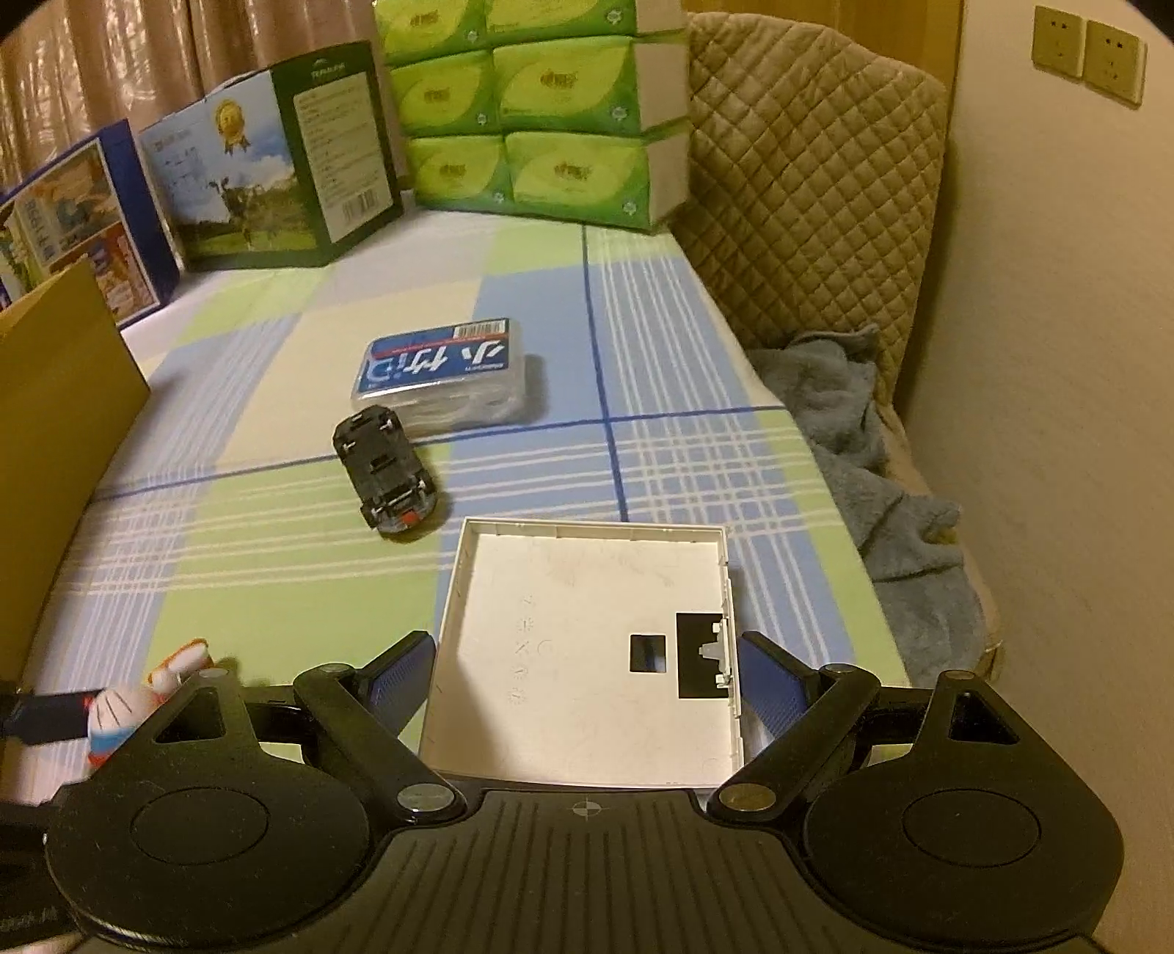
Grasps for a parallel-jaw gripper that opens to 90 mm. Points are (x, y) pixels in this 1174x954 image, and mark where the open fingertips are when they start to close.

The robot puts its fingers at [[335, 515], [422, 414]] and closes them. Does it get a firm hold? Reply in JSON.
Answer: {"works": false, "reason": "finger_hits_object"}

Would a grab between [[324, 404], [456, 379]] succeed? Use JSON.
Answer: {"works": false, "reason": "finger_hits_object"}

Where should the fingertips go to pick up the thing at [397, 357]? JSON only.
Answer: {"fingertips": [[314, 476], [451, 445]]}

